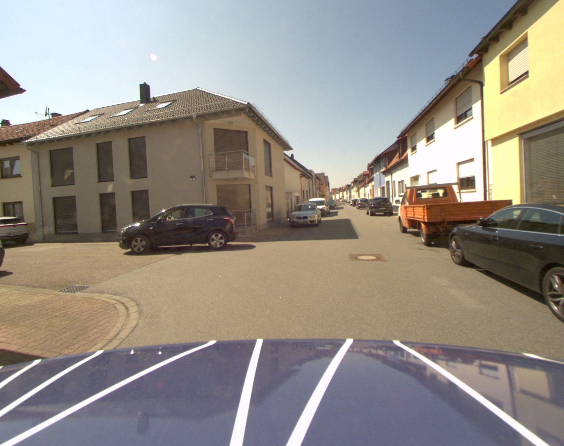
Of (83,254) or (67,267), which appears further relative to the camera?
(83,254)

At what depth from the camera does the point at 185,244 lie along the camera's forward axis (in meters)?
8.77

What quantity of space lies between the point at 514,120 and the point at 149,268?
11633 millimetres

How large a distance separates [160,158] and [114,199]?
3657 millimetres

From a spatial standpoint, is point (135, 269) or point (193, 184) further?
point (193, 184)

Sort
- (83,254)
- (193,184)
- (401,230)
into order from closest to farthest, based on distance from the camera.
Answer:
(83,254) < (401,230) < (193,184)

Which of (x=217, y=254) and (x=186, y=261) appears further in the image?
(x=217, y=254)

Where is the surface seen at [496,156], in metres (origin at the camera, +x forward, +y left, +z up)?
(9.90, -7.45, 2.37)

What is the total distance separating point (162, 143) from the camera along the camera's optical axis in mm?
13005

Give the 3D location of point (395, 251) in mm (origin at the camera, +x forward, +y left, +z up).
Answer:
(8509, -3394, -854)

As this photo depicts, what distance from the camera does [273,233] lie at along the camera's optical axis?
47.3 ft

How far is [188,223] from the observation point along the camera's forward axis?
28.7 feet

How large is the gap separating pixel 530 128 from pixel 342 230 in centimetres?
804

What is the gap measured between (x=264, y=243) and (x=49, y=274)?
717 cm

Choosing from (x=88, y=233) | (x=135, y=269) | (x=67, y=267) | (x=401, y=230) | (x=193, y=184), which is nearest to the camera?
(x=135, y=269)

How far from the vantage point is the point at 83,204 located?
47.4ft

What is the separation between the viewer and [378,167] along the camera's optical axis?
38554 mm

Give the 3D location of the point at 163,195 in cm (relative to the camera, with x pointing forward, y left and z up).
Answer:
(1329, 624, 143)

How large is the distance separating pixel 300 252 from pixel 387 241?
3867mm

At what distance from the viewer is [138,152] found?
13.4m

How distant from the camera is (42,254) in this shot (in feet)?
33.7

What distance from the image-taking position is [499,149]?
9651mm

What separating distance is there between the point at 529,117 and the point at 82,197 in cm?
1958
